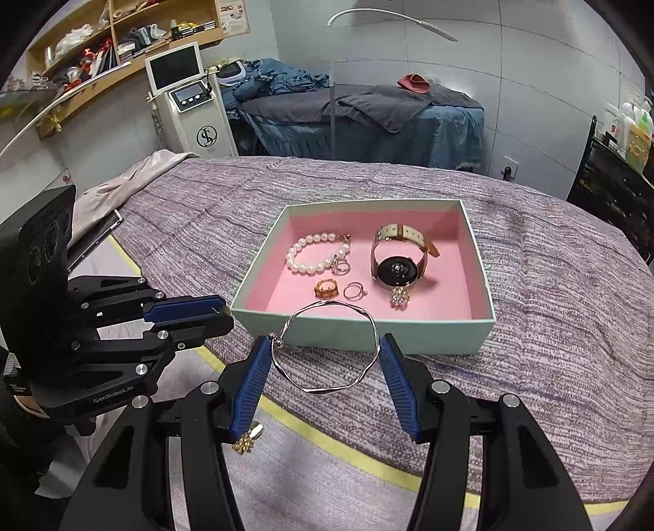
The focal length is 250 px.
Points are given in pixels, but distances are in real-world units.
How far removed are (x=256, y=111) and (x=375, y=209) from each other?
1573mm

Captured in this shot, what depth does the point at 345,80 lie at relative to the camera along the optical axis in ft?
4.847

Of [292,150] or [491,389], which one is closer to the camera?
[491,389]

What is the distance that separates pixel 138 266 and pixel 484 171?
58.88 inches

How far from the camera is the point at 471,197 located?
299mm

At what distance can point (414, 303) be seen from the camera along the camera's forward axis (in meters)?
0.215

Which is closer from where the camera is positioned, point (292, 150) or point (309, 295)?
point (309, 295)

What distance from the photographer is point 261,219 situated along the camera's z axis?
1.197 feet

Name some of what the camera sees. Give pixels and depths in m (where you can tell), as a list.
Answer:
- sparkly brooch [399, 297]: 0.217 m
- silver ring [353, 291]
- gold ornament [247, 439]
- watch [398, 271]: 0.232 m
- gold ring [325, 288]
- twisted silver bangle [327, 387]

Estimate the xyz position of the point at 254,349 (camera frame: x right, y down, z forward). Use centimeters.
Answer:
(-3.1, 3.3, 10.3)

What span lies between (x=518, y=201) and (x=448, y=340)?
0.282m

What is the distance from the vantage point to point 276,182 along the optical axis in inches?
16.85

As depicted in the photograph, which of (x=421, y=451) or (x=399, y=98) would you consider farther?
(x=399, y=98)

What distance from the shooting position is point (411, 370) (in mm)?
86

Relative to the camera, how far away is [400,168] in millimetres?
400

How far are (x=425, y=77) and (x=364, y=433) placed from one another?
158.3cm

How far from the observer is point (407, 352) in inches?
7.08

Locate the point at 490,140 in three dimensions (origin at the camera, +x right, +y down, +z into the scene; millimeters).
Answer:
(836, -687, 942)
